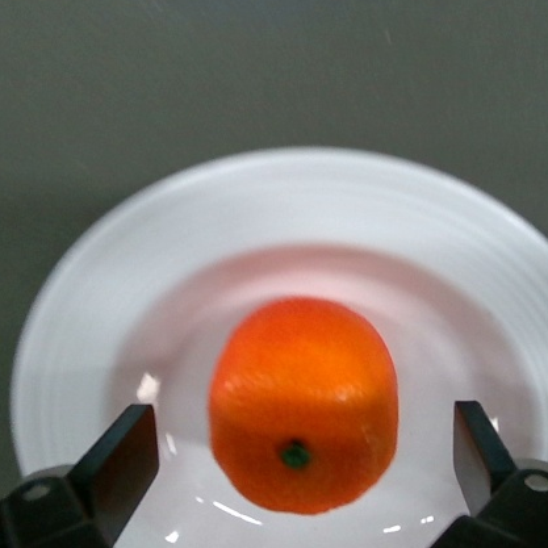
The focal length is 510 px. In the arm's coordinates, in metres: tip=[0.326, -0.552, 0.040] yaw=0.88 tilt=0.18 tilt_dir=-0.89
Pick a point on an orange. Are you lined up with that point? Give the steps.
Orange: at (304, 402)
Spot straight below the gripper: (307, 435)
Offset right in the image ~ 0.002 m
Offset up in the image ~ 0.024 m
Image right, in the arm's axes = (cos(yaw), sin(yaw)) = (cos(0.88), sin(0.88)) = (0.637, 0.771)
Image up, in the arm's axes = (-sin(yaw), cos(yaw)) = (-0.771, 0.637)
Move = offset right * image right + offset up * image up = 0.002 * (0.637, 0.771) + 0.024 * (-0.771, 0.637) = (-0.017, 0.017) m
Goal = tip + move = (0.326, -0.552) + (-0.017, 0.017) = (0.309, -0.535) m
Length of the move = sqrt((-0.017)**2 + 0.017**2) = 0.024 m
Lined up (within 0.02 m)? 0.024 >= 0.02, so no
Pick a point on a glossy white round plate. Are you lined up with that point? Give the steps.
Glossy white round plate: at (485, 317)
Spot straight below the gripper: (307, 435)
Offset right in the image ~ 0.061 m
Offset up in the image ~ 0.031 m
Image right, in the arm's axes = (cos(yaw), sin(yaw)) = (cos(0.88), sin(0.88)) = (0.637, 0.771)
Image up, in the arm's axes = (-sin(yaw), cos(yaw)) = (-0.771, 0.637)
Move = offset right * image right + offset up * image up = 0.061 * (0.637, 0.771) + 0.031 * (-0.771, 0.637) = (0.015, 0.067) m
Goal = tip + move = (0.326, -0.552) + (0.015, 0.067) = (0.341, -0.485) m
Length of the move = sqrt(0.015**2 + 0.067**2) = 0.069 m
Lined up (within 0.02 m)? 0.069 >= 0.02, so no
